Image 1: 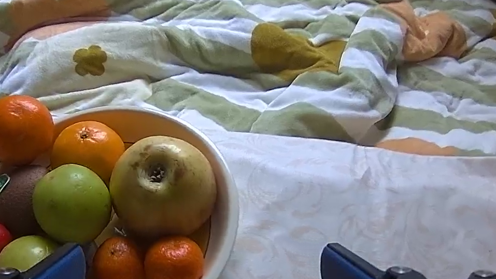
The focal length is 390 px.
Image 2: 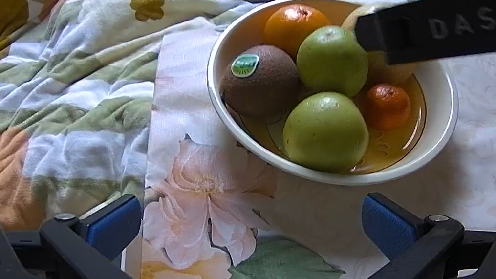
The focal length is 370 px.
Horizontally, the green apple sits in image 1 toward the left.
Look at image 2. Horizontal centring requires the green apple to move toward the left.
